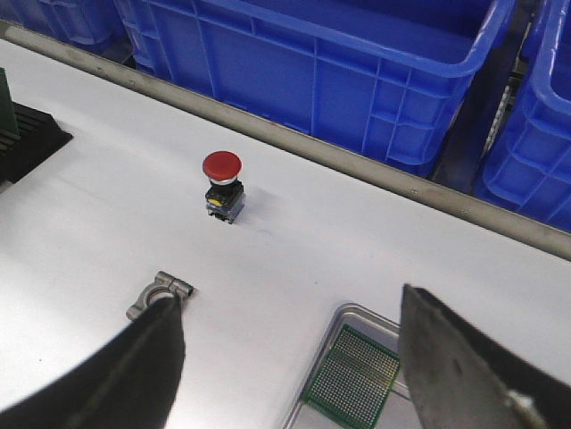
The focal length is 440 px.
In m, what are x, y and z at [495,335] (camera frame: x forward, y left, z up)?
(0.415, -0.199, -0.123)

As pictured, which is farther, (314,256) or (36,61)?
(36,61)

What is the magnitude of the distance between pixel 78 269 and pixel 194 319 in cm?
13.1

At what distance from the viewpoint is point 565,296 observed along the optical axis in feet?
1.453

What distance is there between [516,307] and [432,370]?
0.398 meters

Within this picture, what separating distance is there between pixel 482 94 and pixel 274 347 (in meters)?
0.404

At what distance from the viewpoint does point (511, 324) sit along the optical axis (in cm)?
42.3

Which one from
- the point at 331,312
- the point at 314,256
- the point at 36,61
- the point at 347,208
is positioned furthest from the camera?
the point at 36,61

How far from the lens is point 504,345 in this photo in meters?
0.410

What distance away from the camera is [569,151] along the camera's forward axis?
0.380 m

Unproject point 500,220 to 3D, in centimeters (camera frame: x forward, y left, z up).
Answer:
(47.7, -23.5, -1.7)

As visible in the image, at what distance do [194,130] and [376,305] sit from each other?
0.320 meters

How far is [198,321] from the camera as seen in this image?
41.3 centimetres

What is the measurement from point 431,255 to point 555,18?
250 millimetres

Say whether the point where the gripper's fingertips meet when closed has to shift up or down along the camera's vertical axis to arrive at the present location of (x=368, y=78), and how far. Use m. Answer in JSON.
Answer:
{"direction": "up", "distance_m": 0.152}

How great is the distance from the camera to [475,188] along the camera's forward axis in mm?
484

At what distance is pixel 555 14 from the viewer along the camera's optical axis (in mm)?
407

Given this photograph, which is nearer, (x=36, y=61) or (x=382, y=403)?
(x=382, y=403)

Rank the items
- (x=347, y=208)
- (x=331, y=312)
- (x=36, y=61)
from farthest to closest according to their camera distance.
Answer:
(x=36, y=61)
(x=347, y=208)
(x=331, y=312)

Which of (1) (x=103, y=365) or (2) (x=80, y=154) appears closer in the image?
(1) (x=103, y=365)

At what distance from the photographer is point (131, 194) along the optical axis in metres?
0.506

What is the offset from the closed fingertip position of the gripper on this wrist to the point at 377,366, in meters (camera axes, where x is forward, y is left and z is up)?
(0.275, -0.081, -0.112)

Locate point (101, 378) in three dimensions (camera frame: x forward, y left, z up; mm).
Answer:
(77, 31, -30)

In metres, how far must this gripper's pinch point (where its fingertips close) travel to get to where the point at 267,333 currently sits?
0.305

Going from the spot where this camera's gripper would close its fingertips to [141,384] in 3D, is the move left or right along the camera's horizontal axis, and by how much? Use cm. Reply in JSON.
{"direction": "left", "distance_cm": 3.1}

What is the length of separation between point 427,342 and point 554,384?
0.028 meters

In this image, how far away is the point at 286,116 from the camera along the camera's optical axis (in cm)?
53.4
